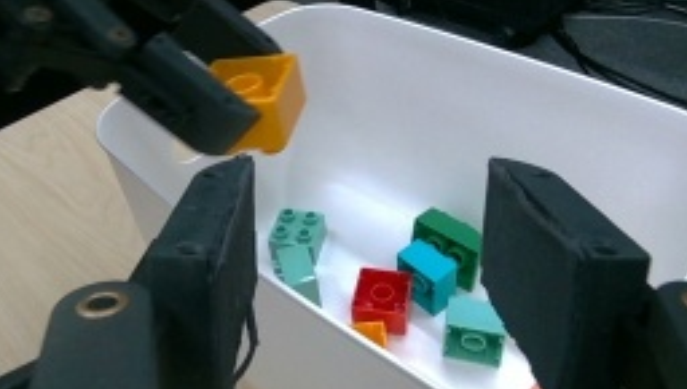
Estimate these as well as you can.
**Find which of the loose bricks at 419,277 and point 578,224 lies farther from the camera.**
loose bricks at 419,277

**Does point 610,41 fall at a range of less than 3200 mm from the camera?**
yep

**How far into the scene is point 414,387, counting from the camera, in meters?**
0.177

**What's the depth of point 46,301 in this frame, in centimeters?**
38.9

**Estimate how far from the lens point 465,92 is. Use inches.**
13.2

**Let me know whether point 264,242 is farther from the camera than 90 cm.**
nope

